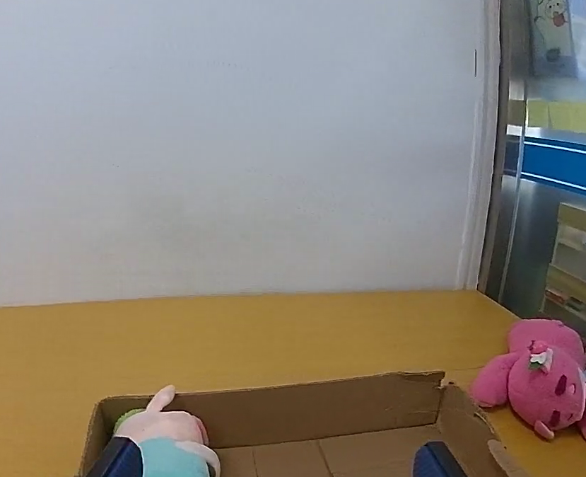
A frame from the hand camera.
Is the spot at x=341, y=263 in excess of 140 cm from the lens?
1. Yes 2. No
2
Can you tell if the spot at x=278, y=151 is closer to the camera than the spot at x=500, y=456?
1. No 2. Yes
1
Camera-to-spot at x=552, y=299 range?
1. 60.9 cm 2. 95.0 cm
2
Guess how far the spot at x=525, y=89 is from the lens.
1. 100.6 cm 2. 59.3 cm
1
